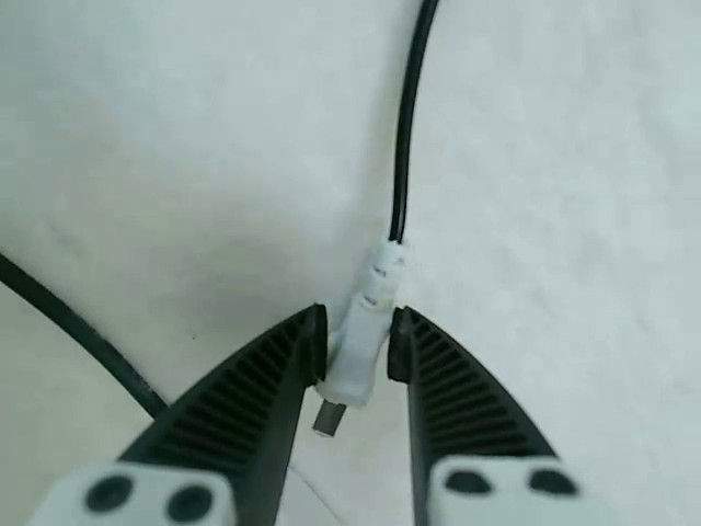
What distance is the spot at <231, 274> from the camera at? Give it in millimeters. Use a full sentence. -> In this image, the depth of the spot at <231, 274> is roughly 130mm.
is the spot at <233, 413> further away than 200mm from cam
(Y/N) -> N
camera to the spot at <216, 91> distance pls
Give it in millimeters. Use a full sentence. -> From the lens, the spot at <216, 91> is about 112mm away.
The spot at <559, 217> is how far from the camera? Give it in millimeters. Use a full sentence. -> The estimated depth of the spot at <559, 217> from the camera is 121mm.
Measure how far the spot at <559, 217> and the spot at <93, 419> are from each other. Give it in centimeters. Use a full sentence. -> The spot at <93, 419> lies at a distance from the spot at <559, 217> of about 14.7cm.
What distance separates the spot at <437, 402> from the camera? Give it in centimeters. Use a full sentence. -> The estimated depth of the spot at <437, 402> from the camera is 9.8cm.
